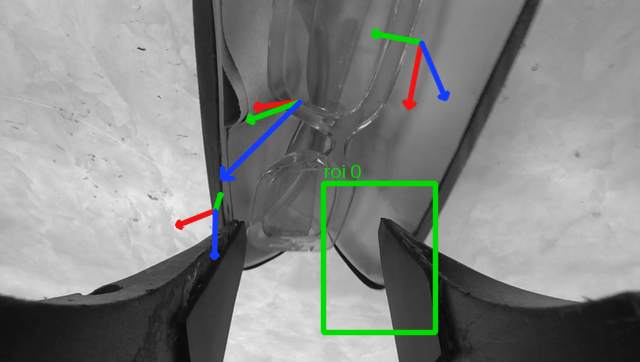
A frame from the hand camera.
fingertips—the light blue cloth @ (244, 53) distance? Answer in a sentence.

That's about 3.1 inches.

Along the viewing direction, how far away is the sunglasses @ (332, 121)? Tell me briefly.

5.6 inches, roughly.

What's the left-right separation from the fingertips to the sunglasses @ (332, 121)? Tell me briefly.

Just about 0.4 inches to the right.

